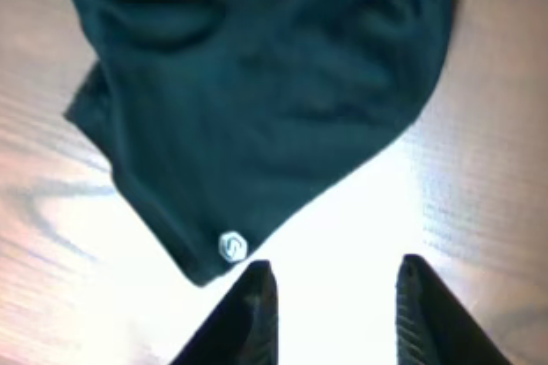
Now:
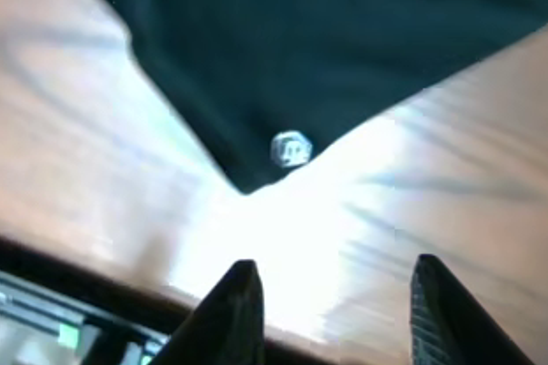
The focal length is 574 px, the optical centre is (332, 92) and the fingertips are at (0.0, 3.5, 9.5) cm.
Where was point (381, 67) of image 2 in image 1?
[292, 176]
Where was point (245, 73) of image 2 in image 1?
[196, 188]
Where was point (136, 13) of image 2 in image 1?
[116, 150]
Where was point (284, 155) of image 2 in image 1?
[229, 251]
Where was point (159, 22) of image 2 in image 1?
[132, 154]
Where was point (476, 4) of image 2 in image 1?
[349, 126]
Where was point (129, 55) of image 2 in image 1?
[120, 195]
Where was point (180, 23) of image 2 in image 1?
[148, 155]
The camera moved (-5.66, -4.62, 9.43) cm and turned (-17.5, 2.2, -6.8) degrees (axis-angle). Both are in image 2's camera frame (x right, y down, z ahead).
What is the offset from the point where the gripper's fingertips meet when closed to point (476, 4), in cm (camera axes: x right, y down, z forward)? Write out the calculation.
Match in image 1: (349, 126)
Lens distortion: small
Without the rotation = (349, 126) rotated by (17.5, -2.2, 6.8) degrees = (333, -51)
Disparity in x = 333 − 476 = -143 px
Pixels from centre = 333 − 332 = 1 px
Depth = (focal length × move right − pixels from centre × move ahead) ÷ disparity = (574 × (-5.66) − 1 × 9.43) ÷ (-143) = (-3248.84 − 9.43) ÷ (-143) = -3258.27 ÷ (-143) = 22.8 cm
Right of the camera = (x − centre x) × depth ÷ focal length = (476 − 332) × 22.8 ÷ 574 = 5.7 cm
Down from the camera = (y − centre y) × depth ÷ focal length = (4 − 92) × 22.8 ÷ 574 = -3.5 cm
Offset = (right, down, depth) − fingertips = (5.7, -3.5, 22.8) − (0.0, 3.5, 9.5) = (5.7, -7.0, 13.3) cm
Would the fingertips close on that exact spot? no
